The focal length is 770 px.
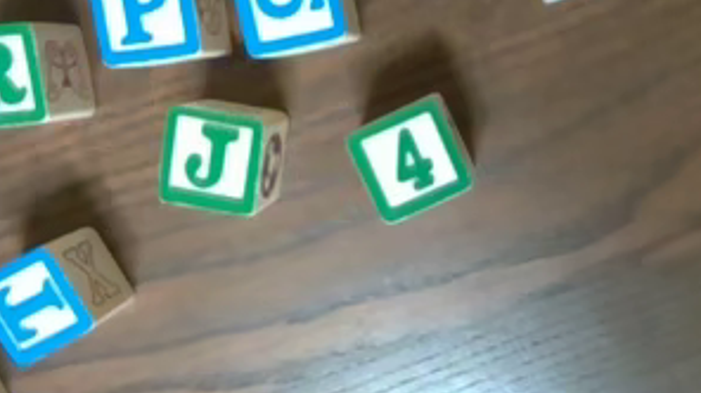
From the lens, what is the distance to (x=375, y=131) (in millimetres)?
232

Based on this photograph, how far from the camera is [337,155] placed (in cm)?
26.6

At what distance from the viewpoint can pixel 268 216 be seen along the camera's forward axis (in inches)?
10.80

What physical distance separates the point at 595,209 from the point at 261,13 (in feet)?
0.412

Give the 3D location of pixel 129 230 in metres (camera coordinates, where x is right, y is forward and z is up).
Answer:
(-0.075, 0.284, -0.012)

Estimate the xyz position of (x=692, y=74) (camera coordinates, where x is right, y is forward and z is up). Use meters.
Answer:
(0.114, 0.241, 0.041)

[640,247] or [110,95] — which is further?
[110,95]

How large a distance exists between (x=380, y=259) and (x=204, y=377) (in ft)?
0.255

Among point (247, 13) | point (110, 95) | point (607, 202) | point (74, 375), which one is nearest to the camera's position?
point (247, 13)

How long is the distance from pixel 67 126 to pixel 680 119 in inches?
8.21

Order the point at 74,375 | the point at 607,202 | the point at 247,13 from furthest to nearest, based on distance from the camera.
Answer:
1. the point at 74,375
2. the point at 607,202
3. the point at 247,13

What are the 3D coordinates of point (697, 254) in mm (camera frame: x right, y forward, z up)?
(120, 251, -20)

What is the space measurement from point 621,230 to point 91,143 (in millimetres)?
184

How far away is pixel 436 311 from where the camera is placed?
27.0 centimetres

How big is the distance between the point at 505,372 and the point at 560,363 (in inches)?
0.78

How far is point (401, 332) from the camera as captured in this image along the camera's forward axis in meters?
0.274

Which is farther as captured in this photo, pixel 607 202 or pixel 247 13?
pixel 607 202

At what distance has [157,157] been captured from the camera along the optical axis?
277mm

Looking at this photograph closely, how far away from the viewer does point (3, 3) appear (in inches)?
10.90

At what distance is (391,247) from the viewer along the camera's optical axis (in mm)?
269

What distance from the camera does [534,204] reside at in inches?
10.14

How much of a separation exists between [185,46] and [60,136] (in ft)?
0.232

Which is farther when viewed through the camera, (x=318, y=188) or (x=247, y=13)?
(x=318, y=188)
